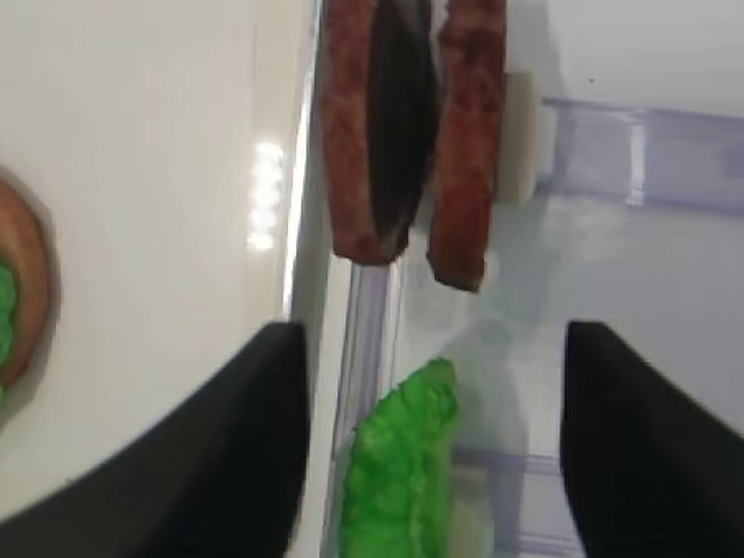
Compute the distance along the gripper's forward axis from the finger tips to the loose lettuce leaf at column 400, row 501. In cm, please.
Around 11.7 centimetres

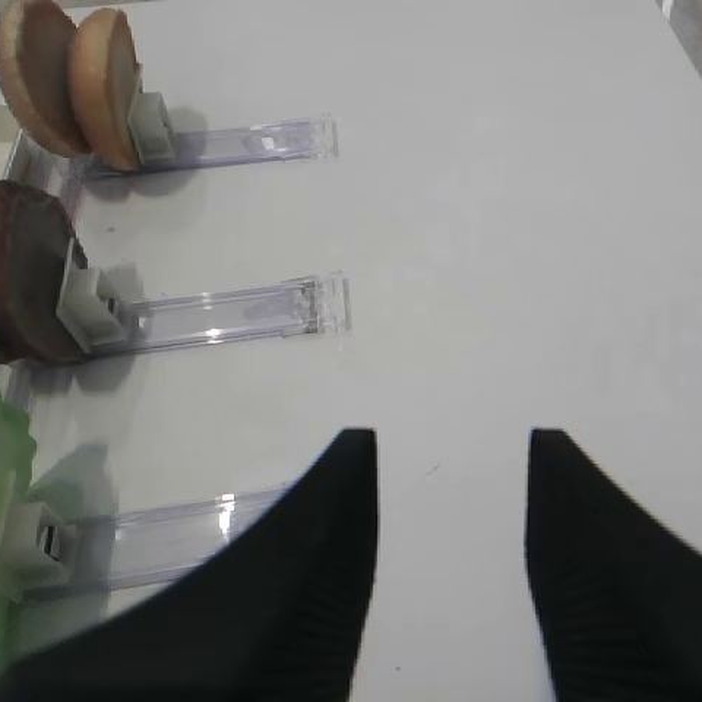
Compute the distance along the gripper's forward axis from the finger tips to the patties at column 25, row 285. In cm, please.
Around 20.9 centimetres

